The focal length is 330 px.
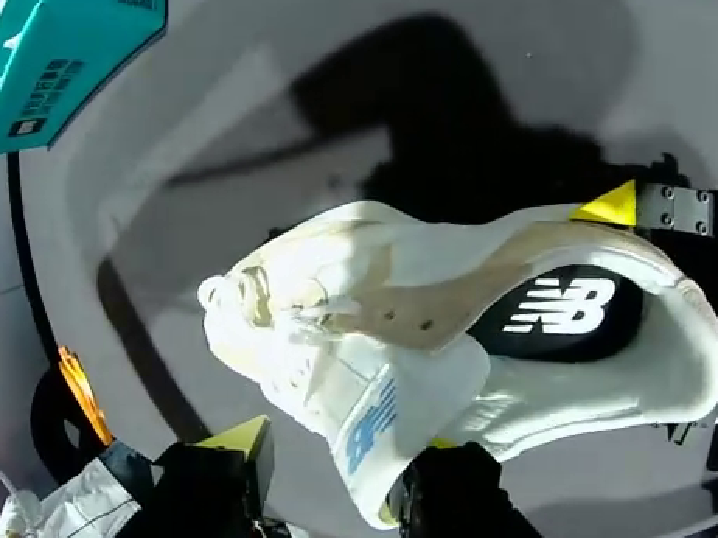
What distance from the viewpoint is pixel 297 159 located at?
0.209m

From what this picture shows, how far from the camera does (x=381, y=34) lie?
16.7 centimetres

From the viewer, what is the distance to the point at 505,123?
161 millimetres

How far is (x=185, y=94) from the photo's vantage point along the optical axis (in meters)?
0.224

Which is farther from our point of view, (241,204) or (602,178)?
(241,204)

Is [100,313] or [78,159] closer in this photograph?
[78,159]

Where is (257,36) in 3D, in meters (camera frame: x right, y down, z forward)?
(-0.071, -0.175, 0.191)

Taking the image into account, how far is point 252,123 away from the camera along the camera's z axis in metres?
0.213

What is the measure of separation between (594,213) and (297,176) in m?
0.177

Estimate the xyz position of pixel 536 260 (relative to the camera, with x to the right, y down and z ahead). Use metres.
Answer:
(0.059, -0.004, 0.098)

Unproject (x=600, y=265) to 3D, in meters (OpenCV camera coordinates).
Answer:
(0.086, -0.004, 0.094)

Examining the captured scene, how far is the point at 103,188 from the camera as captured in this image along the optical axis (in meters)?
0.295

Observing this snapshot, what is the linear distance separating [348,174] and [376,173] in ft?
0.060

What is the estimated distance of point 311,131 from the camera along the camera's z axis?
201 millimetres

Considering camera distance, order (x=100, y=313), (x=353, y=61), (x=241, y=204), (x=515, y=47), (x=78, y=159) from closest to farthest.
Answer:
1. (x=515, y=47)
2. (x=353, y=61)
3. (x=241, y=204)
4. (x=78, y=159)
5. (x=100, y=313)

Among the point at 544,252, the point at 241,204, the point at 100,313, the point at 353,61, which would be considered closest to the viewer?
the point at 544,252

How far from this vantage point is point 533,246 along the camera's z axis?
0.339ft

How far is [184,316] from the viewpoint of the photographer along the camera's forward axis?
29.2 centimetres

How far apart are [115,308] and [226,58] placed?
1.104 ft

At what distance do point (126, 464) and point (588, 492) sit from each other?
130.2cm

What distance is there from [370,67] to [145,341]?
0.377 metres

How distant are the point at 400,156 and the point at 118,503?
134.2cm

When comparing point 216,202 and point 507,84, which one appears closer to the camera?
point 507,84
